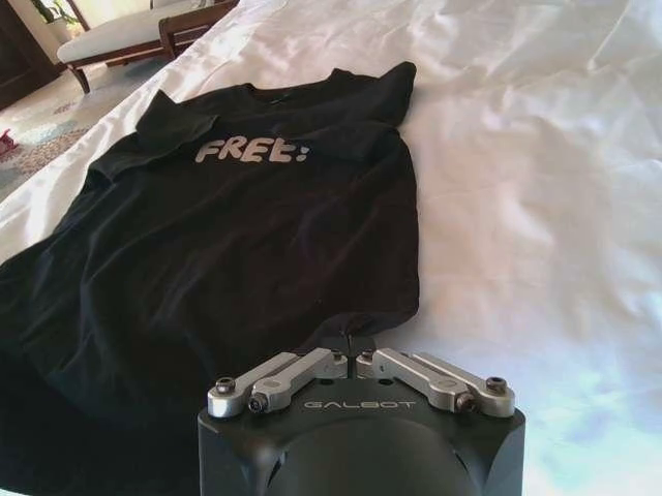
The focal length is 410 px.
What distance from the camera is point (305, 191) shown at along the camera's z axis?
465 millimetres

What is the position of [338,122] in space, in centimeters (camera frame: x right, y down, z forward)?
(1.7, -16.2, 50.9)

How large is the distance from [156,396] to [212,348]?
0.055 metres

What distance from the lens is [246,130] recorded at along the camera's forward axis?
23.00 inches

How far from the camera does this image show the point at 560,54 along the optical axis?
524mm

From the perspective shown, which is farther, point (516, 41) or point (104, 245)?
point (516, 41)

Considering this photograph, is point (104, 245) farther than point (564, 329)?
Yes

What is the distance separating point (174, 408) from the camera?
11.77 inches

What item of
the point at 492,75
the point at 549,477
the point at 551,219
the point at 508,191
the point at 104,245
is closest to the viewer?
the point at 549,477

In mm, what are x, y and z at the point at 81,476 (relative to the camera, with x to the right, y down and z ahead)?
(-178, 165, 292)

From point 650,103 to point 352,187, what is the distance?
11.51 inches

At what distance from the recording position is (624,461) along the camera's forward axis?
219 mm

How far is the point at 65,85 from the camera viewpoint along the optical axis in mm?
4053

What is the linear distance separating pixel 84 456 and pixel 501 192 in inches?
16.03

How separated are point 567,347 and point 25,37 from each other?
564.6 cm

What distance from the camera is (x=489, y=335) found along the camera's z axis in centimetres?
27.9

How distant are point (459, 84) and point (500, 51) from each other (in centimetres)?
10.3

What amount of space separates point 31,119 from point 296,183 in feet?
13.334

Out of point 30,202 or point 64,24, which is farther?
point 64,24

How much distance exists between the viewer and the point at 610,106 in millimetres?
394

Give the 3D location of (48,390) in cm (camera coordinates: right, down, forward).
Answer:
(-23.8, 12.0, 34.4)

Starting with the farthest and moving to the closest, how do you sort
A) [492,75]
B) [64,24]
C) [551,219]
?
1. [64,24]
2. [492,75]
3. [551,219]

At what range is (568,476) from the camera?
22.3 cm
